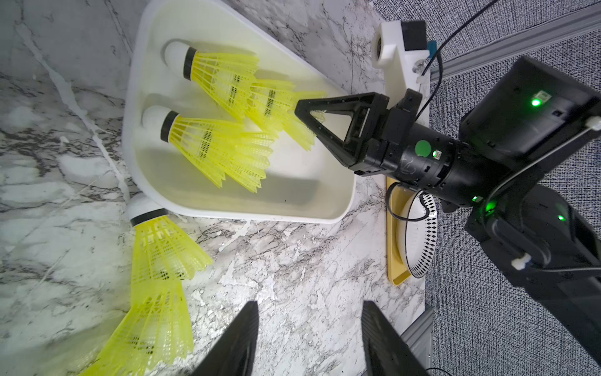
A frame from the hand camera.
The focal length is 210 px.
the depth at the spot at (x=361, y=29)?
40.3 centimetres.

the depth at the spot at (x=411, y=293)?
58.8 centimetres.

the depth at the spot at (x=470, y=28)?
54.0 centimetres.

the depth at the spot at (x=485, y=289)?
60.5 centimetres.

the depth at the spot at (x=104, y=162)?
17.1 centimetres.

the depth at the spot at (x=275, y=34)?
27.1 centimetres.

